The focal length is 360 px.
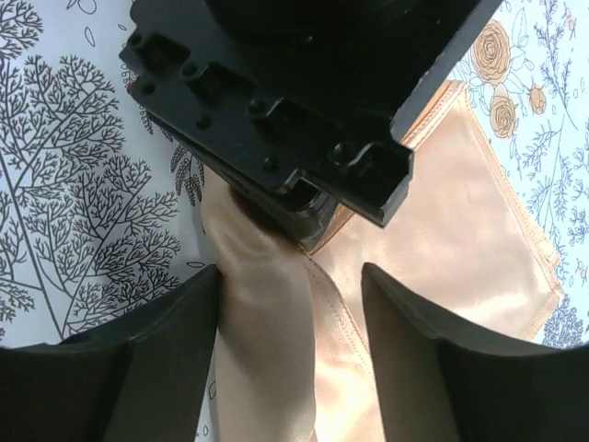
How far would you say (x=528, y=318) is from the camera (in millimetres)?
259

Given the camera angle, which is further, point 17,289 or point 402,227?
point 402,227

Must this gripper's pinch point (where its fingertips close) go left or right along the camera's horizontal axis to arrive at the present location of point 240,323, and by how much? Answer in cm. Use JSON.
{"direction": "left", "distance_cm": 1.8}

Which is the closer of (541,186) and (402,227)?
(402,227)

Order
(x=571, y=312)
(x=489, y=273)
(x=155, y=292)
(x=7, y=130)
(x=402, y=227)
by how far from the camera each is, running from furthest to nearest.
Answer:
(x=571, y=312) > (x=489, y=273) > (x=402, y=227) > (x=155, y=292) > (x=7, y=130)

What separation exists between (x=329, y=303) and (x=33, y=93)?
14.5 centimetres

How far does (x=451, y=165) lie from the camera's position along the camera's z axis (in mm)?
212

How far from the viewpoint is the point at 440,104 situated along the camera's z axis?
7.46 inches

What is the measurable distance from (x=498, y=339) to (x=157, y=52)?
0.326 feet

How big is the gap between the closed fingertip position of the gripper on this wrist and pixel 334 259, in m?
0.037

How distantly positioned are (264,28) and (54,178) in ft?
0.328

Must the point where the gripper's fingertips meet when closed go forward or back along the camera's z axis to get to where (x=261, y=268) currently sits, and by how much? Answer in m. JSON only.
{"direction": "back", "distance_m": 0.022}

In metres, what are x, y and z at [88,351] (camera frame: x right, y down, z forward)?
(-0.034, 0.021, 0.059)

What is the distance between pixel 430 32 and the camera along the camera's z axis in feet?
0.206

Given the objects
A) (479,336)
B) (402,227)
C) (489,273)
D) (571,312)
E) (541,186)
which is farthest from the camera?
(571,312)

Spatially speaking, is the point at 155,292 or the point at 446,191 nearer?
the point at 155,292

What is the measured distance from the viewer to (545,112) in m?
0.251

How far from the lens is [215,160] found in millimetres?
87

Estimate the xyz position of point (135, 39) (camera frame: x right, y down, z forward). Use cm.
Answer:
(-3.8, -4.5, 8.6)

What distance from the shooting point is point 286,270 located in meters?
0.129

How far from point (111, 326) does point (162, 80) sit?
5.9cm

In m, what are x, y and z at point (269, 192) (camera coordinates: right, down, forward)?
(-0.006, -0.007, 0.082)

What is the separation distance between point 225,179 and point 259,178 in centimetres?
4.3

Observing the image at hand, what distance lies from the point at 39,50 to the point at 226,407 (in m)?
0.144

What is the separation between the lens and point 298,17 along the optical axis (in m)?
0.064

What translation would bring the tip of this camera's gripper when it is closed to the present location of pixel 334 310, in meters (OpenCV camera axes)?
(0.021, 0.023, 0.029)

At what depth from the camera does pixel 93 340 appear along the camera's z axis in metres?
0.072
